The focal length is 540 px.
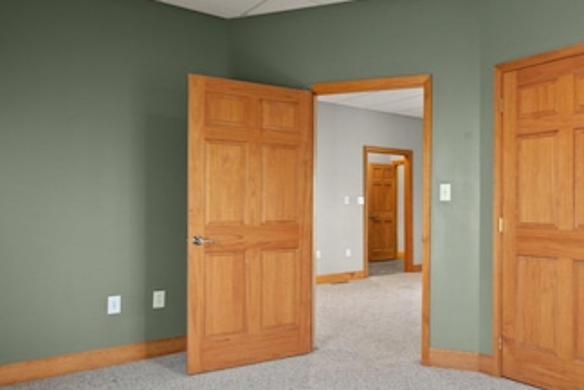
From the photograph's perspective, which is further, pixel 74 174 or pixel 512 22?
pixel 74 174

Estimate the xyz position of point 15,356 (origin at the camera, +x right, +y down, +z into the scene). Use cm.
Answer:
(-170, 104, 379)

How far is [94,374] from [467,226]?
2.69 meters

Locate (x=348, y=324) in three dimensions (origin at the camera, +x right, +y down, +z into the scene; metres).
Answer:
(0.56, 1.23, 5.08)

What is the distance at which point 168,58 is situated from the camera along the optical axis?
4.44m

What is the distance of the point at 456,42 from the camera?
3.62 metres

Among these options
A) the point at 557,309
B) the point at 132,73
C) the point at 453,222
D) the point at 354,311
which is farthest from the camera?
the point at 354,311

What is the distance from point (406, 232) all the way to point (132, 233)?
5.42 meters

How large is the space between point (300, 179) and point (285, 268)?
67 centimetres

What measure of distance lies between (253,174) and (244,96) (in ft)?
1.77

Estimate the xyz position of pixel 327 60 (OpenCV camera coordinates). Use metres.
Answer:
(0.30, -1.02, 4.20)

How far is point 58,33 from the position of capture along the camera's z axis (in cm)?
402

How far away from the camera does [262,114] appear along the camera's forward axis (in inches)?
157

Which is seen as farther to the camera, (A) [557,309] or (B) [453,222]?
(B) [453,222]

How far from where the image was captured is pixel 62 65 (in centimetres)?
403

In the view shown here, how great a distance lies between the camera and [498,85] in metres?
3.38

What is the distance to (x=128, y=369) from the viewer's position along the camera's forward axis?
155 inches

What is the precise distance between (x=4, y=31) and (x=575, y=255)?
3.79 metres

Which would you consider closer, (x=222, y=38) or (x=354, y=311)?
(x=222, y=38)

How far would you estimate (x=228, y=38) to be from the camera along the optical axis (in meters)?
4.72

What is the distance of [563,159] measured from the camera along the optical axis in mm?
2934

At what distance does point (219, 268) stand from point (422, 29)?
2.19 meters

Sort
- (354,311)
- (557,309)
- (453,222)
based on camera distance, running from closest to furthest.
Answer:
1. (557,309)
2. (453,222)
3. (354,311)
